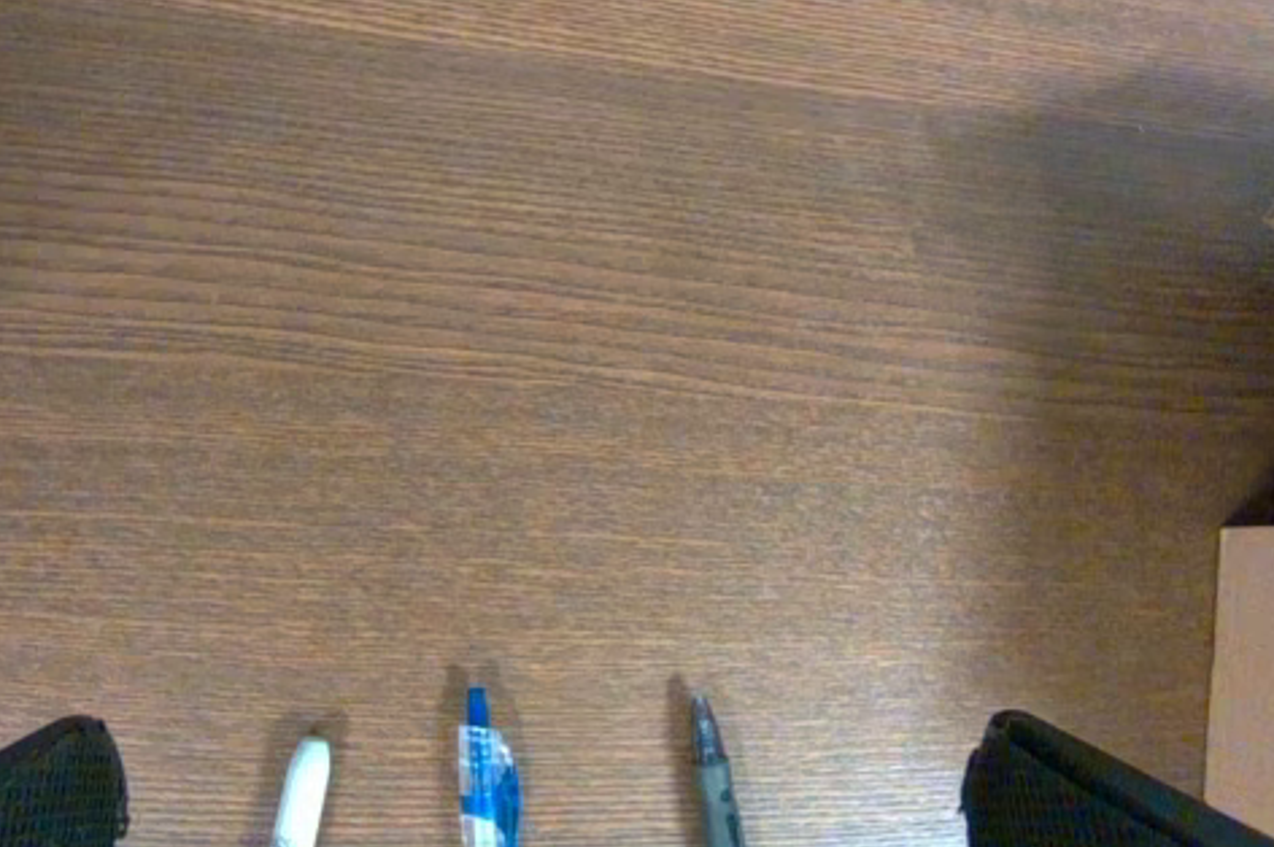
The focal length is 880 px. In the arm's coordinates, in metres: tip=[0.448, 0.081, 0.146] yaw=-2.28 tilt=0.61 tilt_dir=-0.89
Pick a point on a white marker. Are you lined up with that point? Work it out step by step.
White marker: pixel (306, 775)
Going straight down, the gripper lands at: (484, 649)
Offset right in the picture ≈ -0.046 m
Offset up in the picture ≈ -0.032 m
Picture right, in the arm's axes = (cos(yaw), sin(yaw)) = (cos(-2.28), sin(-2.28)) = (-0.651, -0.759)
Picture up, in the arm's axes = (-sin(yaw), cos(yaw)) = (0.759, -0.651)
Move = offset right * picture right + offset up * picture up = -0.046 * (-0.651, -0.759) + (-0.032) * (0.759, -0.651) = (0.006, 0.056) m
New position = tip + move = (0.448, 0.081) + (0.006, 0.056) = (0.454, 0.137) m
Distance to move = sqrt(0.006^2 + 0.056^2) = 0.056 m
Lined up (within 0.02 m)? 0.056 >= 0.02, so no
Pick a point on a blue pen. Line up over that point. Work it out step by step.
Blue pen: pixel (487, 762)
Going straight down, the gripper lands at: (484, 649)
Offset right in the picture ≈ 0.001 m
Offset up in the picture ≈ -0.029 m
Picture right, in the arm's axes = (cos(yaw), sin(yaw)) = (cos(-2.28), sin(-2.28)) = (-0.651, -0.759)
Picture up, in the arm's axes = (-sin(yaw), cos(yaw)) = (0.759, -0.651)
Move = offset right * picture right + offset up * picture up = 0.001 * (-0.651, -0.759) + (-0.029) * (0.759, -0.651) = (-0.023, 0.018) m
New position = tip + move = (0.448, 0.081) + (-0.023, 0.018) = (0.425, 0.099) m
Distance to move = sqrt((-0.023)^2 + 0.018^2) = 0.029 m
Lined up to begin with (within 0.02 m)? 0.029 >= 0.02, so no
